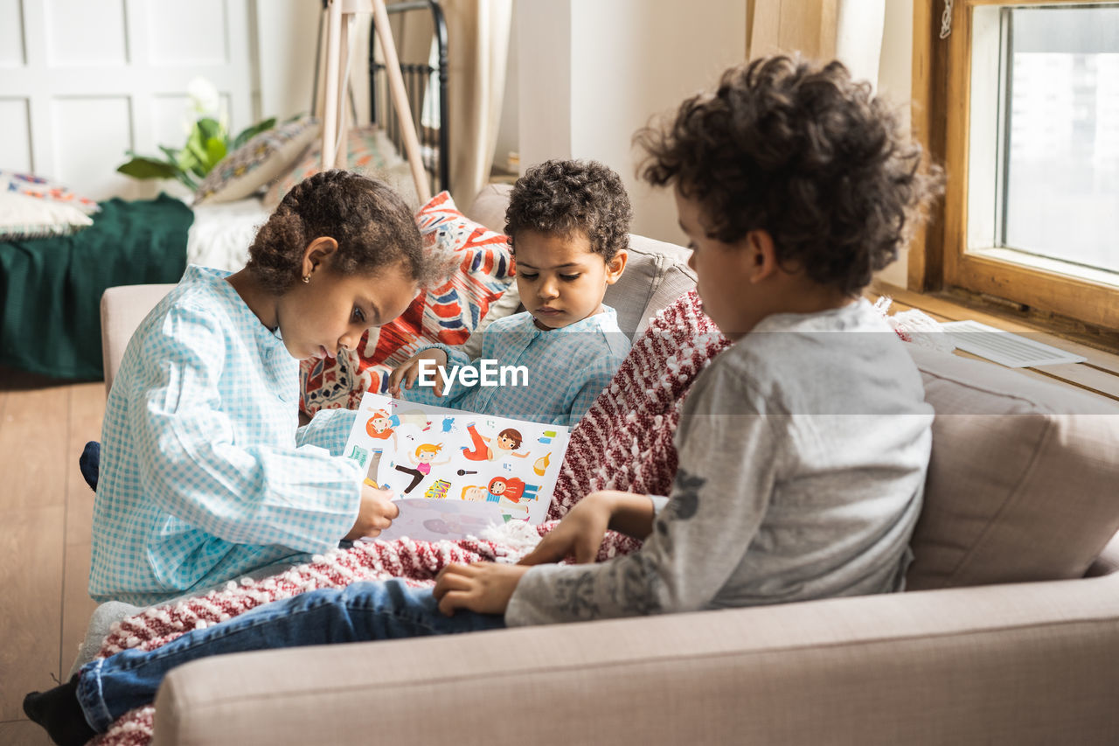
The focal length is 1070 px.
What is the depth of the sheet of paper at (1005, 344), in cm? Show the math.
Endpoints: (948, 322), (1077, 362)
Actual span ~ 23.3 cm
Apparent span = sqrt((1077 - 948)**2 + (362 - 322)**2) = 135 px
Depth = focal length * actual span / apparent span = 1070 * 23.3 / 135 = 184.7 cm
